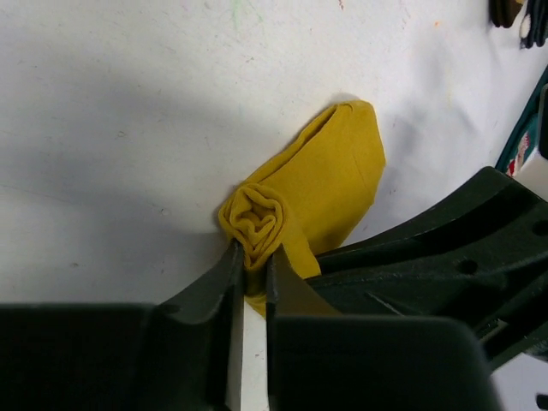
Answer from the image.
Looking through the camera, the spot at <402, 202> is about 279 mm away.
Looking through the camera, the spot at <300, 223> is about 178 mm away.
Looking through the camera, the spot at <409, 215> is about 297 mm away.
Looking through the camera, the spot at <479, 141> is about 365 mm away.
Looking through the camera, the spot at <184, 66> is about 122 mm away.
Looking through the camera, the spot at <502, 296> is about 148 mm away.
